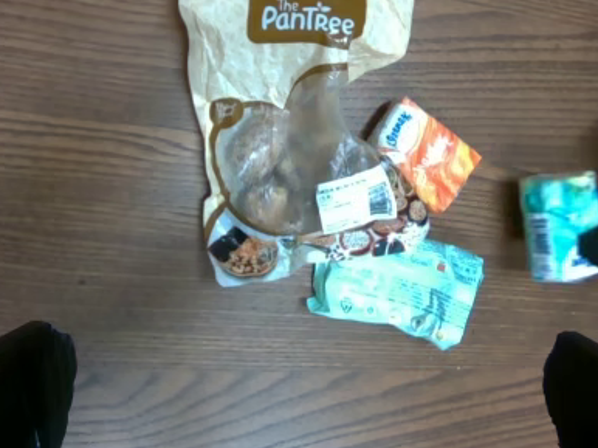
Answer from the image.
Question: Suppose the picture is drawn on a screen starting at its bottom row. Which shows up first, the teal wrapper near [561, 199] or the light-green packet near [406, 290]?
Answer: the light-green packet

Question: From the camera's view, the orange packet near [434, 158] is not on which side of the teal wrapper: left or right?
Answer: right

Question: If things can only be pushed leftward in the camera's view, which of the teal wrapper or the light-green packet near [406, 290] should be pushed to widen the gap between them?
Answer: the light-green packet

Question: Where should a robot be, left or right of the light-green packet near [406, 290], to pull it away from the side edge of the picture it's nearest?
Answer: left

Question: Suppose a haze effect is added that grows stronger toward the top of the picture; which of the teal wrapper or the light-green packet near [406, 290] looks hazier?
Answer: the teal wrapper

